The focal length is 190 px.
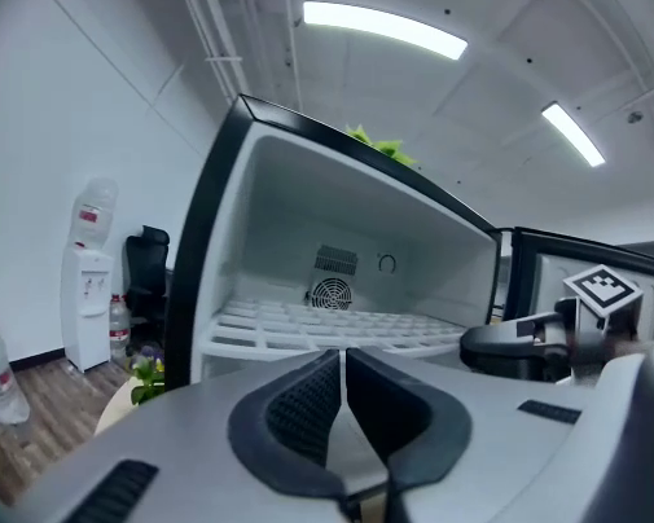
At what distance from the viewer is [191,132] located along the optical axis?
1.75 meters

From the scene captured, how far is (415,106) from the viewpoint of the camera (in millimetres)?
2169

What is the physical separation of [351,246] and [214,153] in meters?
0.30

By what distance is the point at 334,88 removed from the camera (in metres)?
2.19

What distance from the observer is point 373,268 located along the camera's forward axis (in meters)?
0.41

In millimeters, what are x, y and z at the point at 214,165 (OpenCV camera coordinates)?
(-81, -68, 121)

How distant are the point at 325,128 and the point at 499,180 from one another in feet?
15.69

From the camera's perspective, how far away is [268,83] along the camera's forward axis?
209.1cm

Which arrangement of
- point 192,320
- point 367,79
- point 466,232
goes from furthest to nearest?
point 367,79
point 466,232
point 192,320

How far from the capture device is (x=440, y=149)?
9.409 ft

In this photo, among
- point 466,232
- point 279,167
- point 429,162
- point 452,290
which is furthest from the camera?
point 429,162

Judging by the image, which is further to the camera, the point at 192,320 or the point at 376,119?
the point at 376,119

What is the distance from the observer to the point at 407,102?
2.14 metres

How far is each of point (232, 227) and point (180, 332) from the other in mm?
90

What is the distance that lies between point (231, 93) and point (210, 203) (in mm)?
2511

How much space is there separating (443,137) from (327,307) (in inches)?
142.70

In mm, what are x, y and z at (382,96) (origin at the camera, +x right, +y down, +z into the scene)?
(743, -2309, 2154)

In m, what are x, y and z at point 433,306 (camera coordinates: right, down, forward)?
(0.208, 0.090, 0.350)

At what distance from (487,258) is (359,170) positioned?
27.1 cm

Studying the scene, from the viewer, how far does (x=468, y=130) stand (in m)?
2.22

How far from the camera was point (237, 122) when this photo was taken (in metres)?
0.12

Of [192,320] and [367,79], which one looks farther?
[367,79]
